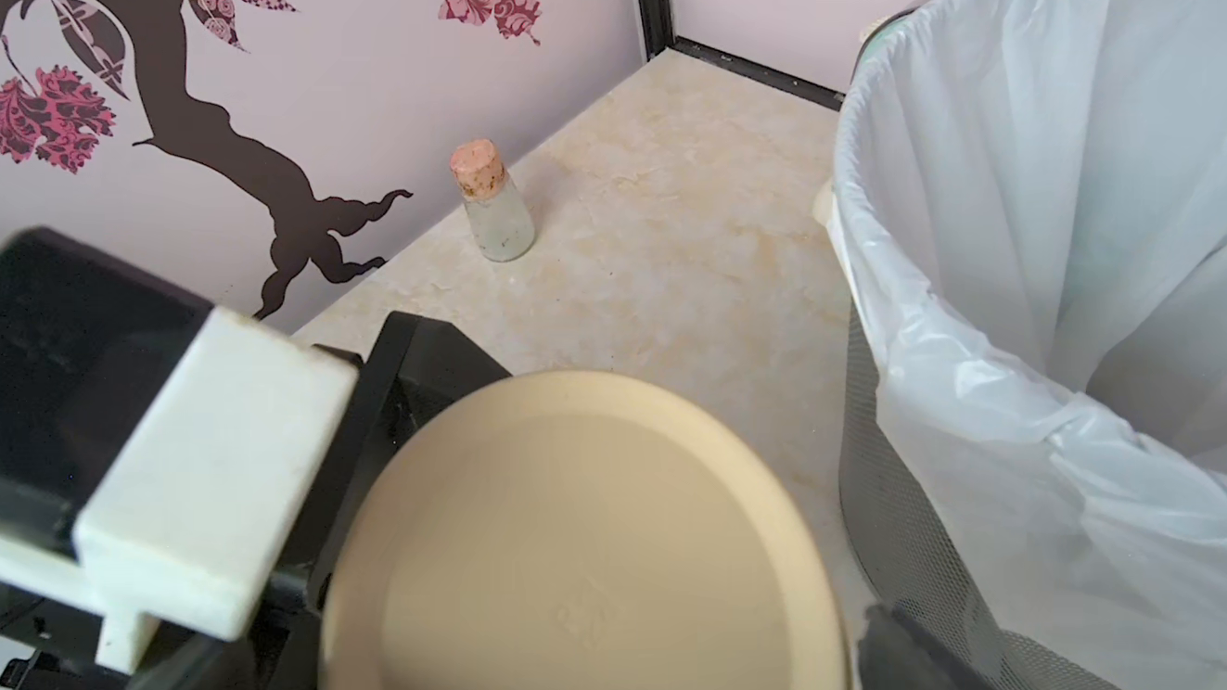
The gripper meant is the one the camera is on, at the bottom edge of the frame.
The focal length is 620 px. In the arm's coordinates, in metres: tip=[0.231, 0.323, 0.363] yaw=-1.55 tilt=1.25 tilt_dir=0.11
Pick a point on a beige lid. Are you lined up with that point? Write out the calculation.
Beige lid: pixel (588, 670)
Where the gripper would land if lowered straight down: (562, 653)
Gap right in the image ≈ 0.004 m
Gap up in the image ≈ -0.001 m
Image right, in the arm's axes = (cos(yaw), sin(yaw)) = (cos(-1.55), sin(-1.55)) = (0.021, -1.000)
Image up, in the arm's axes = (-sin(yaw), cos(yaw)) = (1.000, 0.021)
Move = gap right · image right + gap up · image up = 0.004 · (0.021, -1.000) + (-0.001) · (1.000, 0.021) = (-0.001, -0.004) m
Target = tip + move = (0.231, 0.323) + (-0.001, -0.004) = (0.230, 0.319) m
Length of the move = √((-0.001)² + (-0.004)²) = 0.004 m
Lined up (within 0.02 m)? 0.004 < 0.02, so yes
